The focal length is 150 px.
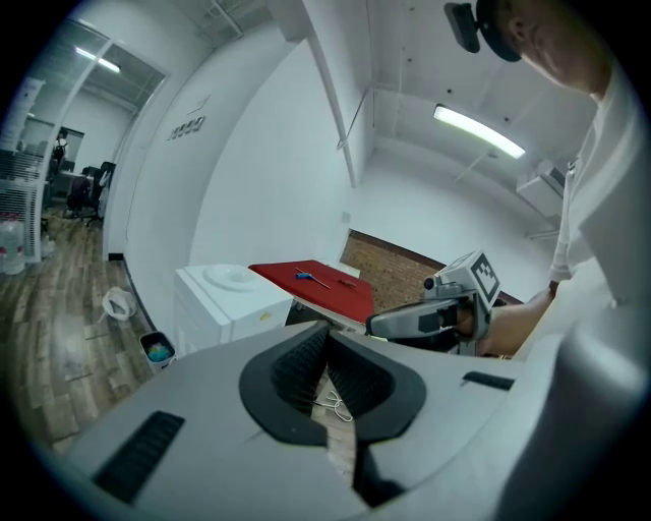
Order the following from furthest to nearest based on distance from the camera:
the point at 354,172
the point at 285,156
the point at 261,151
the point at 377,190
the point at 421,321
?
the point at 377,190
the point at 354,172
the point at 285,156
the point at 261,151
the point at 421,321

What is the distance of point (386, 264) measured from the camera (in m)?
2.79

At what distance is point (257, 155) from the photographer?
636 mm

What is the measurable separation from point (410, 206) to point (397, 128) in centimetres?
136.8

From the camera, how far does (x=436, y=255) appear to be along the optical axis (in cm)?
242.3

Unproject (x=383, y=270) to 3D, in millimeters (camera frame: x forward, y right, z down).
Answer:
(2802, 1098, 228)

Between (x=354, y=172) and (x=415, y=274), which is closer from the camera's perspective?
(x=354, y=172)

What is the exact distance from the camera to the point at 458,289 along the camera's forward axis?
0.16 meters

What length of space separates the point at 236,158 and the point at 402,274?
2.94m

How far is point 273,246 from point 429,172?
3.11 meters

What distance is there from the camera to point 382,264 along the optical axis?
9.203ft

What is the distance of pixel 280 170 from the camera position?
2.729 feet

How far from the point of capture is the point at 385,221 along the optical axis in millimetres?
2628

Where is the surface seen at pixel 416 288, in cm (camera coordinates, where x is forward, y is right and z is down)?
(265.6, 172.4, 57.9)

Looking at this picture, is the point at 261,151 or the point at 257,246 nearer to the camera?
the point at 261,151

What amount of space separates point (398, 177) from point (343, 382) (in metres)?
3.21

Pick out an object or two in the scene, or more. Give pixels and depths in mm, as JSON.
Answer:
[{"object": "dispenser", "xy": [229, 300], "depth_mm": 337}]

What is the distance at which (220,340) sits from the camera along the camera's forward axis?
27.0cm
